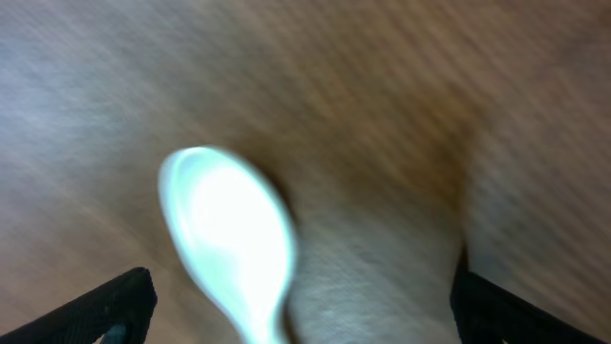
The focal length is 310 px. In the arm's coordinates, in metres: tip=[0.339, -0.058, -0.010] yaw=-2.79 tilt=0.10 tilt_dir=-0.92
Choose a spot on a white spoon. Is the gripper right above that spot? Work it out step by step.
White spoon: pixel (227, 219)
Spot straight below the gripper: (302, 273)
Gap right in the image: about -0.023 m
Gap up in the image: about 0.019 m
Image right, in the arm's axes = (cos(yaw), sin(yaw)) = (cos(-2.79), sin(-2.79)) = (-0.939, -0.344)
Image up, in the arm's axes = (-sin(yaw), cos(yaw)) = (0.344, -0.939)
Move = gap right * image right + gap up * image up = -0.023 * (-0.939, -0.344) + 0.019 * (0.344, -0.939) = (0.028, -0.010) m
New position = tip + move = (0.339, -0.058) + (0.028, -0.010) = (0.367, -0.068) m
Length of the move = sqrt(0.028^2 + (-0.010)^2) = 0.030 m
Lined up (within 0.02 m)? 0.030 >= 0.02, so no
